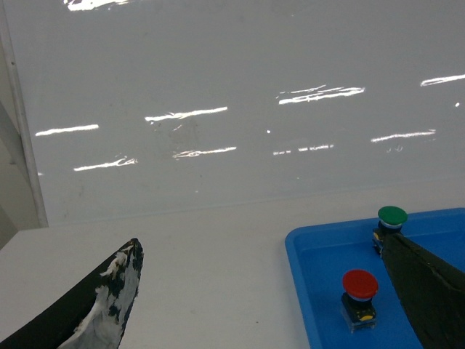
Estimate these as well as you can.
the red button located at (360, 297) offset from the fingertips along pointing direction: 13.3 cm
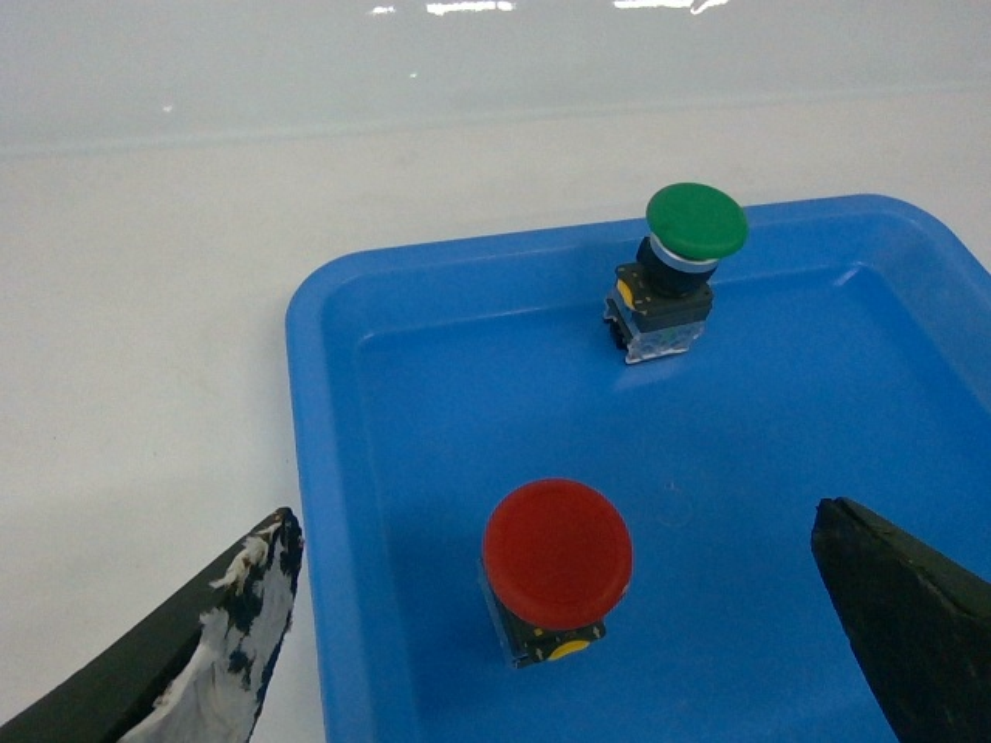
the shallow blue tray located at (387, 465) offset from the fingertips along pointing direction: 12.2 cm
